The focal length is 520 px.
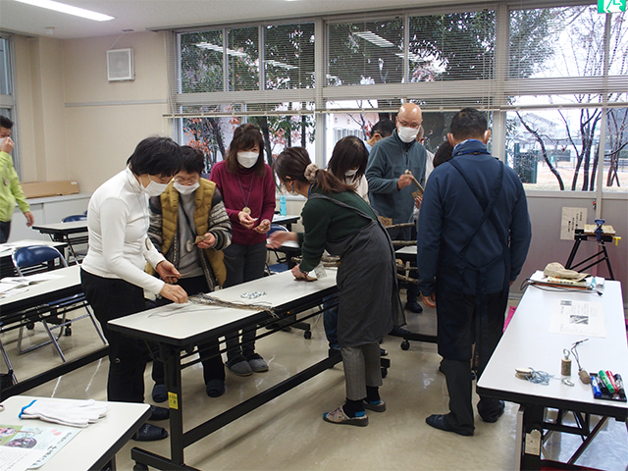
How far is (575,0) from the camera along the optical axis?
16.3 feet

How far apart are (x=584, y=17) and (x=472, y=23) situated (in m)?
1.04

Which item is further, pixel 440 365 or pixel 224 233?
pixel 440 365

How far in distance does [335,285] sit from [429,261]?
59cm

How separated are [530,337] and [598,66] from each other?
4012 mm

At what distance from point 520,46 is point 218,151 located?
382 centimetres

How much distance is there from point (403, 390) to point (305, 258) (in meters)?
1.15

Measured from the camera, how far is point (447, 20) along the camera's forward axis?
17.9ft

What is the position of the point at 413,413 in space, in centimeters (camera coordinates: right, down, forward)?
(55, 99, 288)

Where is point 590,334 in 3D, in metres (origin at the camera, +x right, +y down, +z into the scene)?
(1.11, 0.40, 2.07)

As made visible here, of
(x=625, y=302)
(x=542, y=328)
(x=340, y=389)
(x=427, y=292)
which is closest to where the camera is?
(x=542, y=328)

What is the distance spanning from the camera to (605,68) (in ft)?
16.2

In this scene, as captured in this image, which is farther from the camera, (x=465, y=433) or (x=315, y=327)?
(x=315, y=327)

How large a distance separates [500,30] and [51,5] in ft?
15.4

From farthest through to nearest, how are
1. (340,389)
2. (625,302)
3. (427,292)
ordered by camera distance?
1. (625,302)
2. (340,389)
3. (427,292)

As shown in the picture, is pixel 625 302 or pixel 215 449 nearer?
pixel 215 449

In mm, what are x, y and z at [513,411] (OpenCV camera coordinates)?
(1121, 989, 2906)

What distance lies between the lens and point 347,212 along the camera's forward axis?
255 centimetres

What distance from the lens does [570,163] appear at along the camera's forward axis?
5219mm

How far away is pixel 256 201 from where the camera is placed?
329cm

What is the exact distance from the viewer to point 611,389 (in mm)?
1544

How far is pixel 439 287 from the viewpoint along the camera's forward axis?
103 inches

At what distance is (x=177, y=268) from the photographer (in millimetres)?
2844
